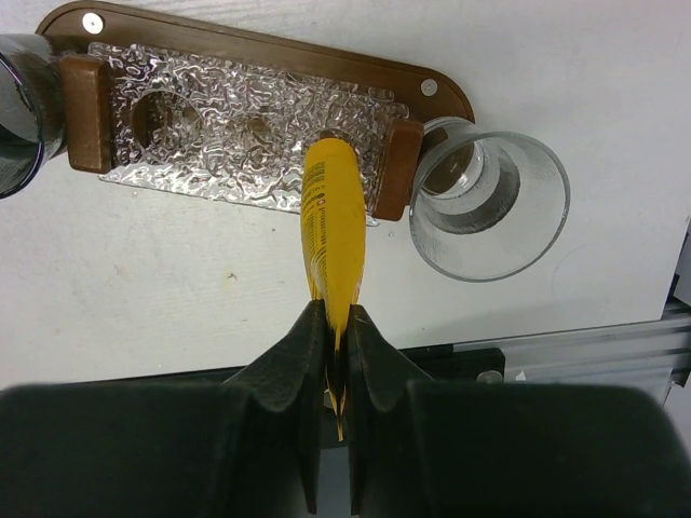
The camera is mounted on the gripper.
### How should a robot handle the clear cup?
Grip it gently and steadily, since it looks like glass and could break.

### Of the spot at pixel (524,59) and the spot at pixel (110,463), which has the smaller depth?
spot at pixel (110,463)

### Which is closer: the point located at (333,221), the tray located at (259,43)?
point located at (333,221)

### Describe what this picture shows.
A dark two-fingered gripper holds a yellow tube-like item over a white surface, with a brown rack that has a clear textured panel and a glass-like cup at each end.

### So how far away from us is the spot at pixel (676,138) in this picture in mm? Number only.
343

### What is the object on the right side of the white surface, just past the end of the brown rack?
It is a clear, empty cup that looks like glass.

